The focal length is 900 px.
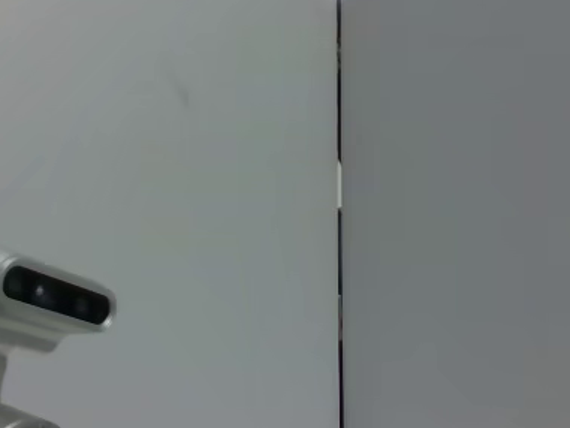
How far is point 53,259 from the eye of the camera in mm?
816

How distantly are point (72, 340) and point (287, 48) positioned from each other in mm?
368

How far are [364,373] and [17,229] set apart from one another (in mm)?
387

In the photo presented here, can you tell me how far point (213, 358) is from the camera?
2.932 feet

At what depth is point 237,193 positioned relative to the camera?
0.908 metres

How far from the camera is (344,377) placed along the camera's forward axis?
96.5 cm

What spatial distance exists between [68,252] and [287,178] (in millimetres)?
242

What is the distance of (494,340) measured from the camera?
0.825m

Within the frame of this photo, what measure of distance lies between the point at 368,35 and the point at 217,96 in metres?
0.184

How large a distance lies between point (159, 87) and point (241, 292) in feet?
0.721

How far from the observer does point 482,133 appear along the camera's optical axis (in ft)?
2.754

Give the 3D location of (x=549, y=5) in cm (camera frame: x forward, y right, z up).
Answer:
(78.1, 22.4, 17.8)

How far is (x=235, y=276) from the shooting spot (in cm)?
90.6

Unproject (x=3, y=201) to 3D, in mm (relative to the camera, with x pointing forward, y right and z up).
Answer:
(798, -250, 11)

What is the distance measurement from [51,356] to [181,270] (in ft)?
0.483

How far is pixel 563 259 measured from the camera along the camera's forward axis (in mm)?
764

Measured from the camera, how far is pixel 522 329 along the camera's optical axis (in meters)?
0.798

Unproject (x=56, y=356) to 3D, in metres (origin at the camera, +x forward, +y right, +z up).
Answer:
(0.819, -0.208, -0.130)
